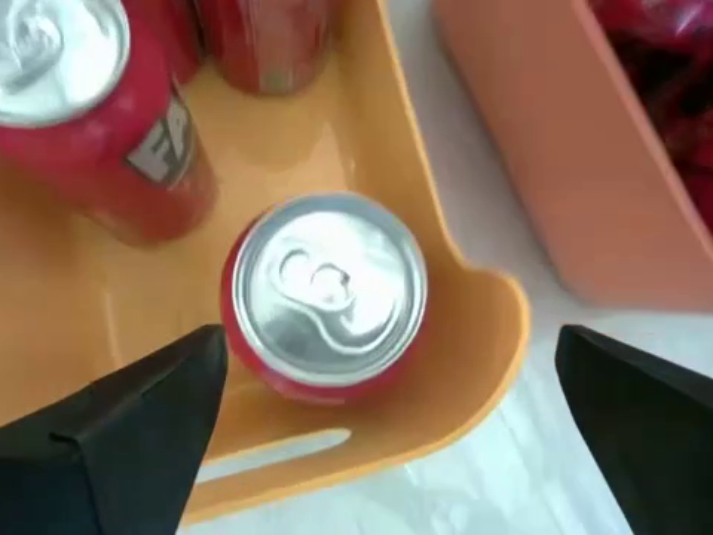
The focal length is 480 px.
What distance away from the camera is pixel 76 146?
14.4cm

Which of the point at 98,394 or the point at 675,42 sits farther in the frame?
the point at 675,42

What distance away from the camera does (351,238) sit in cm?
14.2

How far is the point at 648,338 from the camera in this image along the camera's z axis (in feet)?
0.91

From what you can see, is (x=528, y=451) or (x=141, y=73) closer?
(x=141, y=73)

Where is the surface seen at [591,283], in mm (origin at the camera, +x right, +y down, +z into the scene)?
(120, 8, 245)

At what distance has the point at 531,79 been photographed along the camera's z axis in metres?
0.22

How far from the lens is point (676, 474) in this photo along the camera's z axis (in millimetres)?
76

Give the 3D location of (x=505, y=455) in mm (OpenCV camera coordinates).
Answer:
(79, 99, 254)

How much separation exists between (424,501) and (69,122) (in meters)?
0.23

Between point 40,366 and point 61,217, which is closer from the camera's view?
point 40,366

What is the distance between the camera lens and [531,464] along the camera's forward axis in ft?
0.84

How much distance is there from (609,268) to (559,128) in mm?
69

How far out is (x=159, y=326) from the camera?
244 millimetres

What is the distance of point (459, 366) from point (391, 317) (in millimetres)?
42

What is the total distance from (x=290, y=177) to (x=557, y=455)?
20.9 cm

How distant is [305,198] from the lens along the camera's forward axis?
142 millimetres

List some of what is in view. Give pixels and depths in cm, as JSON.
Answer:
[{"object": "red can", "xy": [327, 290], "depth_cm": 13.9}]
